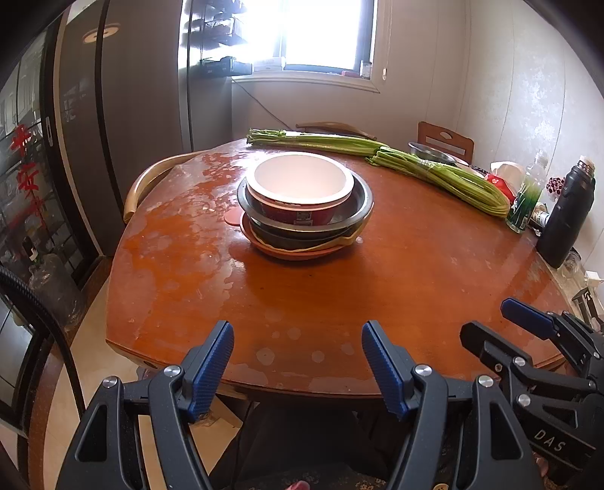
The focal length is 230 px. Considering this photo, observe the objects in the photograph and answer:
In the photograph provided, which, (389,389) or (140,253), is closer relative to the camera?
(389,389)

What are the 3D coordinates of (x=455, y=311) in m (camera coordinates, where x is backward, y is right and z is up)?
(-0.211, 0.173, -0.054)

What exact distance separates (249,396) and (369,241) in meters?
0.23

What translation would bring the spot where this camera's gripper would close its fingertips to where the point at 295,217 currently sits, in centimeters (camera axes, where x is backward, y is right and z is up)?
(-6.8, -0.4, 7.4)

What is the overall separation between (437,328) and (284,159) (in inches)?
9.69

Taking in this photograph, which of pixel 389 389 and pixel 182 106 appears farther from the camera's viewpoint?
pixel 182 106

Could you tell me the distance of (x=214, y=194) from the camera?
0.36 metres

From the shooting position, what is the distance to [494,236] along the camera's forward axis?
0.35 m

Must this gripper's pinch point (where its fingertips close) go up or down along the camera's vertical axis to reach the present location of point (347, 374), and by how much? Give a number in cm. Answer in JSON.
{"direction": "down", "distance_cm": 5.1}

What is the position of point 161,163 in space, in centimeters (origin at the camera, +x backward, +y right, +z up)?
(-57.5, -42.9, 31.1)

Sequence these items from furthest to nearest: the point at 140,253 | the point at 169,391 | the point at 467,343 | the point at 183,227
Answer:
the point at 183,227 → the point at 140,253 → the point at 467,343 → the point at 169,391

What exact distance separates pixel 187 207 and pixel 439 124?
1.64m

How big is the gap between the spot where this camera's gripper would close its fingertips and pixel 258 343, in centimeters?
6.5

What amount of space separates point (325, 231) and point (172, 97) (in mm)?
887

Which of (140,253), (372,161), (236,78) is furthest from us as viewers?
(236,78)

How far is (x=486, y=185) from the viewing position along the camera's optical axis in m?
0.41

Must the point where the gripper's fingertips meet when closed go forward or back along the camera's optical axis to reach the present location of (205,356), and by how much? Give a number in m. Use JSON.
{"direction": "back", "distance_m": 0.048}

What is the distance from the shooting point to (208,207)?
32.6 cm

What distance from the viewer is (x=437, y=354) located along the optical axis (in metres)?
0.17

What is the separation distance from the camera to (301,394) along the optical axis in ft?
0.49

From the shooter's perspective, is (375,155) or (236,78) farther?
(236,78)

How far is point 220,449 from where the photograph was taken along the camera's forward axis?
1.947 ft

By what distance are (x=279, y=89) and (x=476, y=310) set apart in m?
1.47

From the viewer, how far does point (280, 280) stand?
23.0 cm

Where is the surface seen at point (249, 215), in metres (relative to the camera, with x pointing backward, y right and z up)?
(-0.207, -0.046, 0.045)

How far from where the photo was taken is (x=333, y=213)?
20.6cm

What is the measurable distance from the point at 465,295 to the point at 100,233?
173.1 cm
